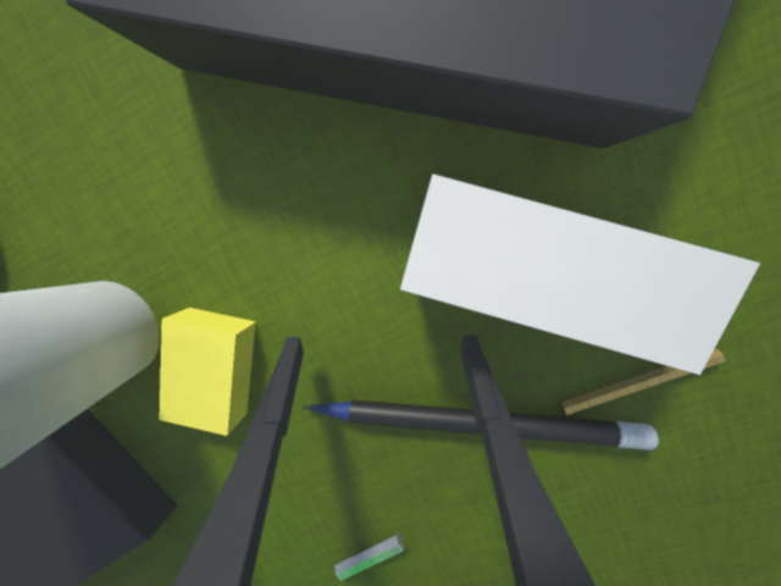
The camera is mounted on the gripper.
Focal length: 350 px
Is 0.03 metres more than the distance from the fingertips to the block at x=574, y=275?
no
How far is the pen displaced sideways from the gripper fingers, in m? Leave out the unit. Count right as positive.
0.035
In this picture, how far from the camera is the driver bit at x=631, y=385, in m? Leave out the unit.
0.142
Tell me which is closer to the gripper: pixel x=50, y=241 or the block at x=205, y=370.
block at x=205, y=370
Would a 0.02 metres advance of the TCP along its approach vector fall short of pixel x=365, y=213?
yes
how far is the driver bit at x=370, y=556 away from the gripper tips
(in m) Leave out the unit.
0.113
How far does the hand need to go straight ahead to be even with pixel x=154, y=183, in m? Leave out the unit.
0.049
